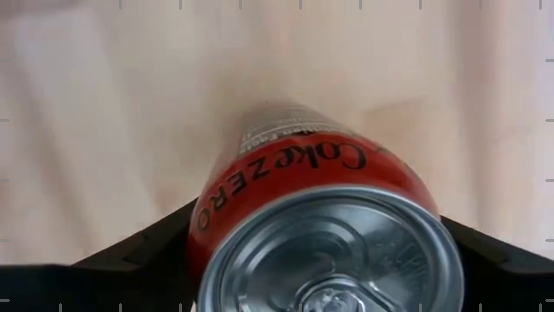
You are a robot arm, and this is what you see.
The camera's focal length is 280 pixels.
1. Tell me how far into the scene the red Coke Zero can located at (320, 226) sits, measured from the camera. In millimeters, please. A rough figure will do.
64 millimetres
